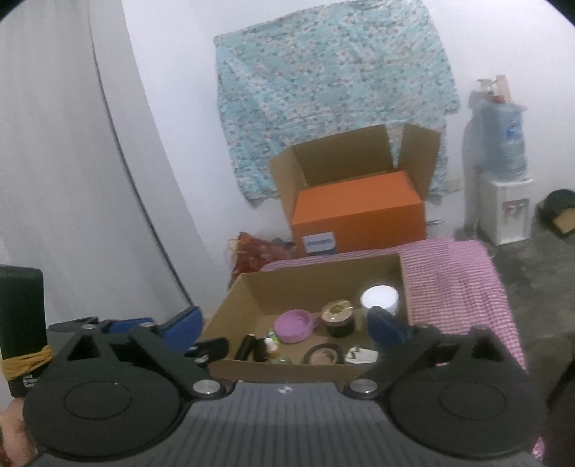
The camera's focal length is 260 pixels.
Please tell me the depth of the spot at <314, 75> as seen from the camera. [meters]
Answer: 1.227m.
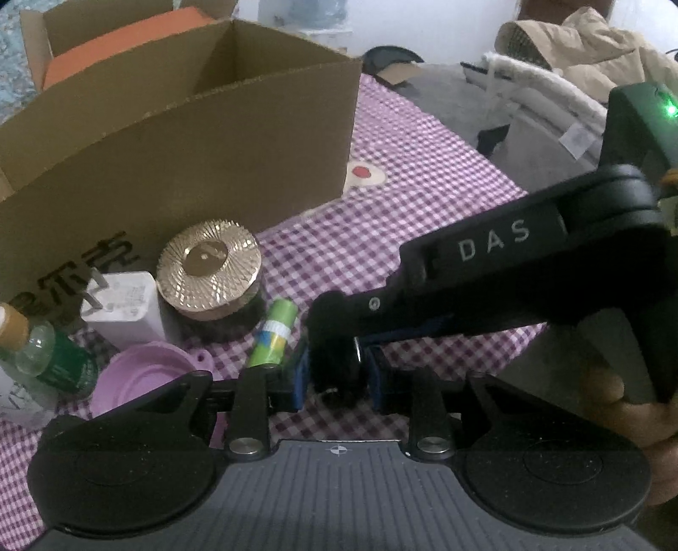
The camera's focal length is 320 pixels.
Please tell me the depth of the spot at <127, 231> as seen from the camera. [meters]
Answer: 0.142m.
